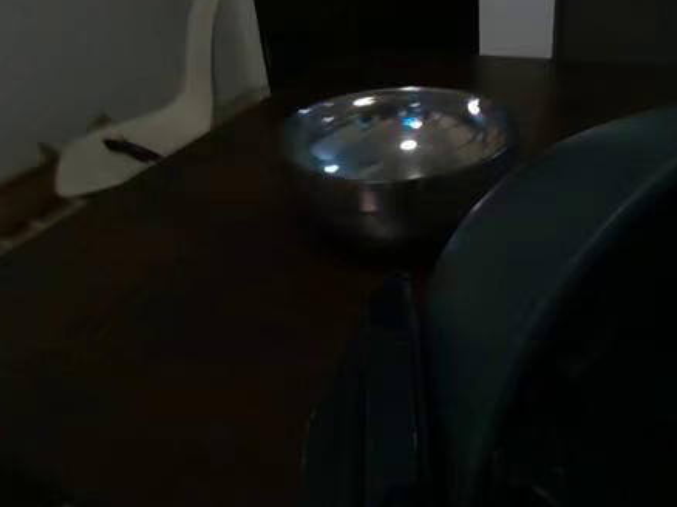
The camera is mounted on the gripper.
Point (390, 129) is at a depth of 45.6 cm.
Relative to the camera, point (634, 218) sits at a depth of 6.4 cm.
Checking point (98, 215) against point (367, 337), the one with less depth is point (367, 337).
Point (336, 206) lies at a distance from point (634, 218) of about 30.2 cm.
The camera depth at point (336, 206) is 36.4 cm.
The z-distance from the camera to point (492, 438) is 6.7 cm.
Point (99, 490) has a depth from the camera of 27.0 cm.
